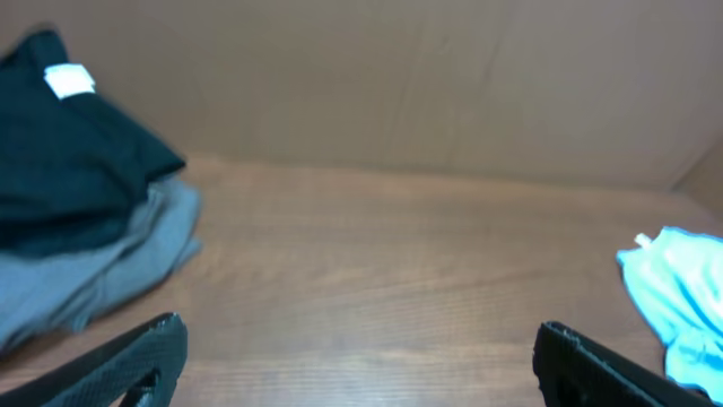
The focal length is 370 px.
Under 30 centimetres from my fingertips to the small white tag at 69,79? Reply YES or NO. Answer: NO
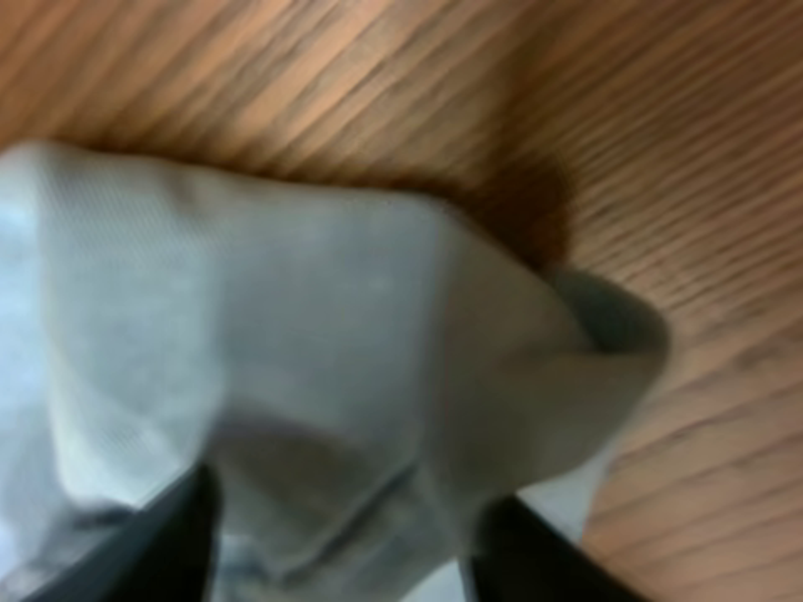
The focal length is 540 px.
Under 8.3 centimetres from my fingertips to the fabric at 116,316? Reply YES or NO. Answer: YES
